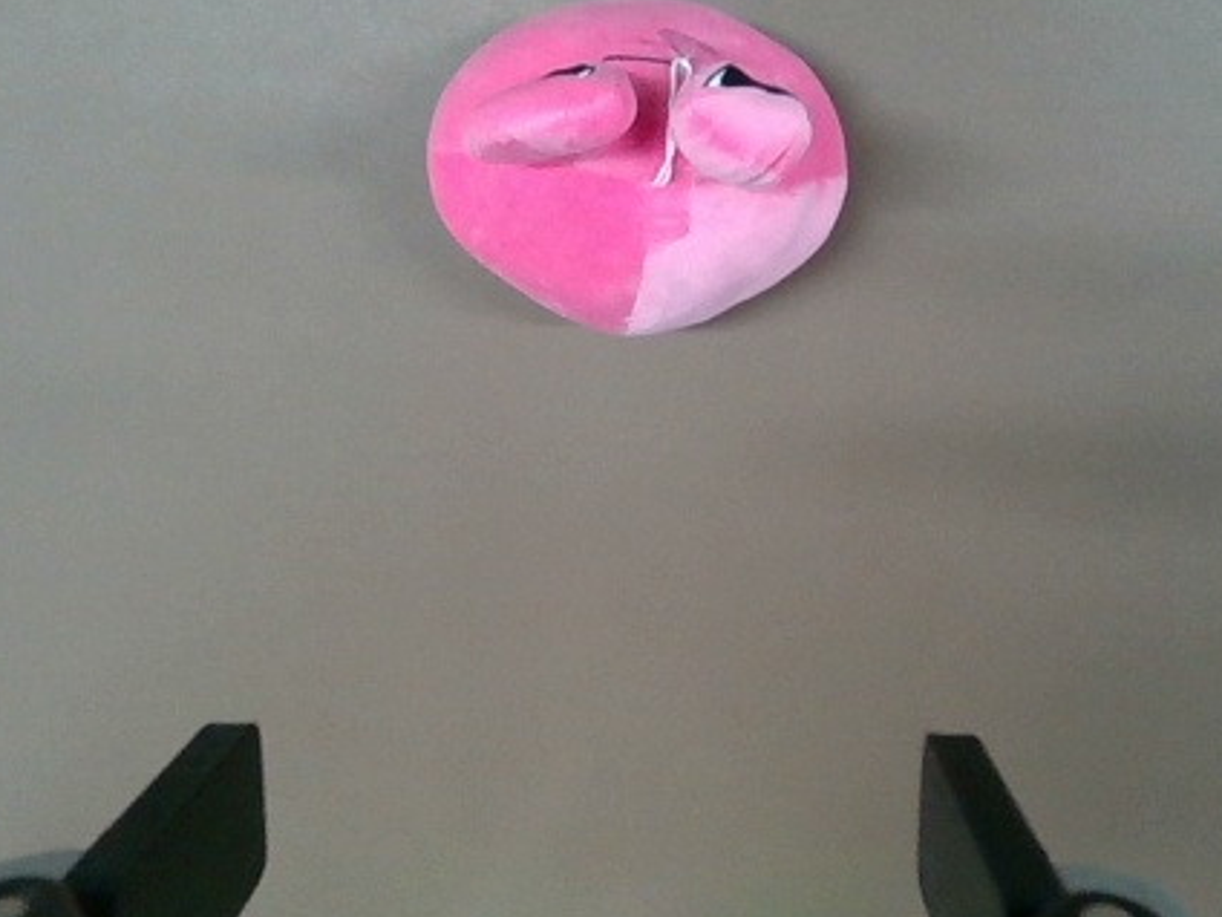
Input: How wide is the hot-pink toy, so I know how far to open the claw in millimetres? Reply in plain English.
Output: It measures about 168 mm.
